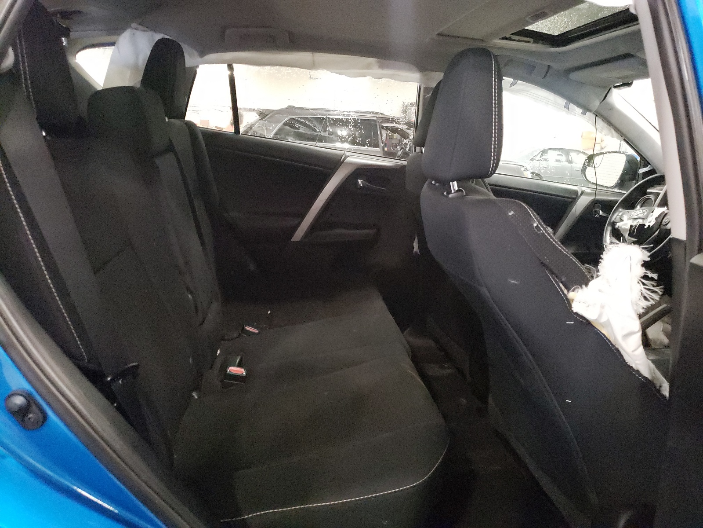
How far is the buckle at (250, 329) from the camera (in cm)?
160.1
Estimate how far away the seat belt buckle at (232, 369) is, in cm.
134.5
